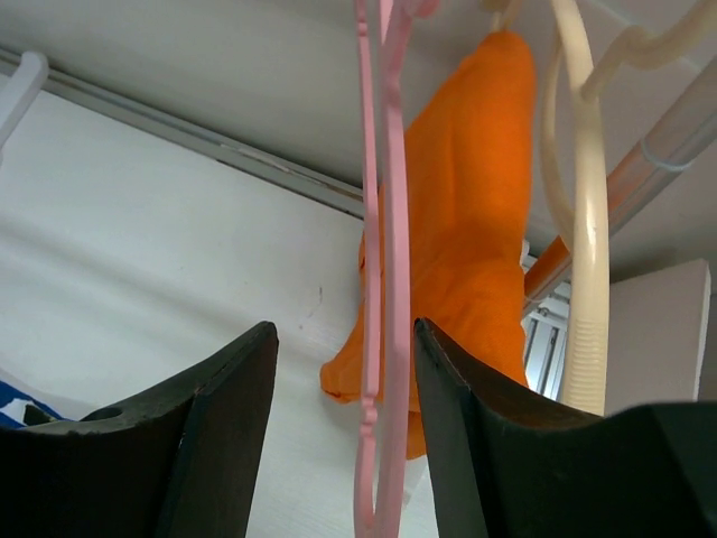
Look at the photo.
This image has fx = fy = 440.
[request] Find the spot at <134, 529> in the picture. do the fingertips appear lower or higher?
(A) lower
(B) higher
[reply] (B) higher
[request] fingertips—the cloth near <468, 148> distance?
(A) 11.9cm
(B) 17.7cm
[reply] (B) 17.7cm
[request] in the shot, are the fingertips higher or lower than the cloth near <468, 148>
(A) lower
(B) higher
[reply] (A) lower
